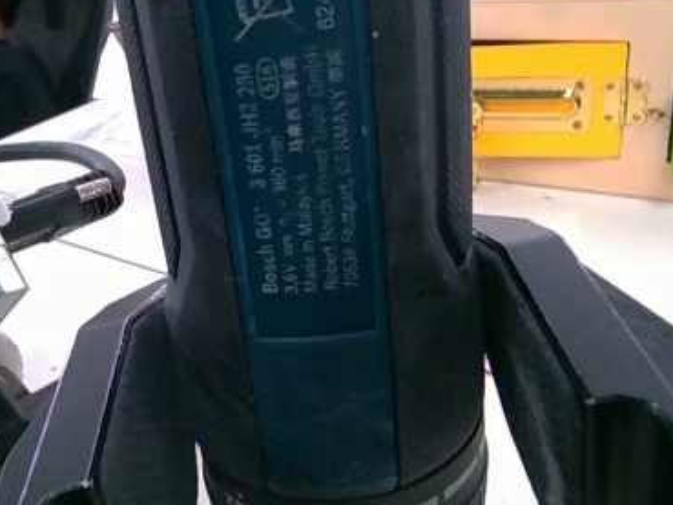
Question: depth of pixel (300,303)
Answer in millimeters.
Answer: 72 mm

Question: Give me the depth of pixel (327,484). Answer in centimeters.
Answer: 8.1 cm

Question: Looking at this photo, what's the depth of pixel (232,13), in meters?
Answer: 0.062 m

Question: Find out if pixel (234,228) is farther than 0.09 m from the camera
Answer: Nope

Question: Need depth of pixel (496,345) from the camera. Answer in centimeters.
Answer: 8.3 cm

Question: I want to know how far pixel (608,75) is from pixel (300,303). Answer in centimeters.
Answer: 36.7 cm

